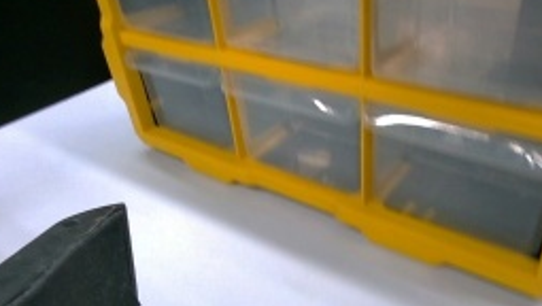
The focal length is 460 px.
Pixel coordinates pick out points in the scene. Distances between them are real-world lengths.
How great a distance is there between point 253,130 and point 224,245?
95mm

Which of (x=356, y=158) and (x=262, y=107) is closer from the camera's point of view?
(x=356, y=158)

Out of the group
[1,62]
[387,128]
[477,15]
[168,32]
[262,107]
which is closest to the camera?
[477,15]

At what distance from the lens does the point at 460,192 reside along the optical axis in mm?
270

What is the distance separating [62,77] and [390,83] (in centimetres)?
136.5

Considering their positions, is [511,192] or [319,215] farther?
[319,215]

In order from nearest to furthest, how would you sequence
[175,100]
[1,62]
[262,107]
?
1. [262,107]
2. [175,100]
3. [1,62]

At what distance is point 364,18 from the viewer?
10.08 inches

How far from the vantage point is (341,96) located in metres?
0.288

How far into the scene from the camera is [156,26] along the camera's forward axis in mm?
391

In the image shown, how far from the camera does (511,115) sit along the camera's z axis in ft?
0.717

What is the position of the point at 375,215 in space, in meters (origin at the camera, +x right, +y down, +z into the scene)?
(0.072, 0.043, 0.311)

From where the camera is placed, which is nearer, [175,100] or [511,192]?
[511,192]

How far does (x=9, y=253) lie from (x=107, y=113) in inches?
9.38

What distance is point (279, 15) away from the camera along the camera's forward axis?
0.302 meters

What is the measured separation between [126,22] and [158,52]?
46mm

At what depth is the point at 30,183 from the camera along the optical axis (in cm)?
45.6

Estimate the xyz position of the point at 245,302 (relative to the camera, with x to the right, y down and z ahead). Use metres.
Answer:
(-0.016, 0.096, 0.292)

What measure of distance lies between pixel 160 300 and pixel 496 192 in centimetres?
22.1

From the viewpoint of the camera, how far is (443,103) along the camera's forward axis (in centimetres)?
24.2

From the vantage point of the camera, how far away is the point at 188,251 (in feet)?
1.121

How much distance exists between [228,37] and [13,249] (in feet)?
0.767

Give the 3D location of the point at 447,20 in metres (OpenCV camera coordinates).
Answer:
(0.089, -0.067, 0.229)
